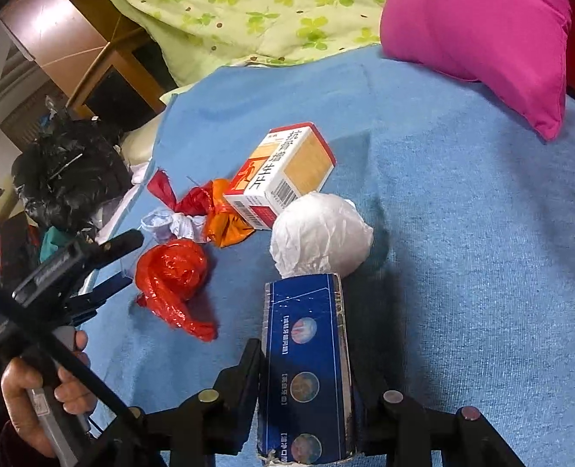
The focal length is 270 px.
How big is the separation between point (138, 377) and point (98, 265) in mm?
121

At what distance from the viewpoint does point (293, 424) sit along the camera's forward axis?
73 millimetres

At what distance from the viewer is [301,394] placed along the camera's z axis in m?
0.081

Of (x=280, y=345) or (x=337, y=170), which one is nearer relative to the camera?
(x=280, y=345)

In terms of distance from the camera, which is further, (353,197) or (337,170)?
(337,170)

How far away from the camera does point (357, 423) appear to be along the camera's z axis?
0.067 meters

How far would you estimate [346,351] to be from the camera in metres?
0.090

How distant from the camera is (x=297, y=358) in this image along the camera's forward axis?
0.301ft

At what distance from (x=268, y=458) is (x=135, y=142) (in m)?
0.912

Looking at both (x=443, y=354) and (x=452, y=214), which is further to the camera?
(x=452, y=214)

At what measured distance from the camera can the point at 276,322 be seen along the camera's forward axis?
4.18 inches

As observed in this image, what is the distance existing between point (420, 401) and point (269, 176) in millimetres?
161

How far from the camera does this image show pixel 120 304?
0.975 ft

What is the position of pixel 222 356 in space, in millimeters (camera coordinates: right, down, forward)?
(-47, 86, 171)

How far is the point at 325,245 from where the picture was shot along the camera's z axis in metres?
0.132

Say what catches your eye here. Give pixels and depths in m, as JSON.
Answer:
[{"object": "paper ball", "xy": [321, 235], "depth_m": 0.131}, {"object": "blue blanket", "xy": [487, 274], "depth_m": 0.116}, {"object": "blue box", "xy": [306, 360], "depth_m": 0.090}]

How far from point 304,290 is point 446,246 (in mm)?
92

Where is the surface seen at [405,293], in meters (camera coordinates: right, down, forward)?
(0.065, 0.031, 0.134)
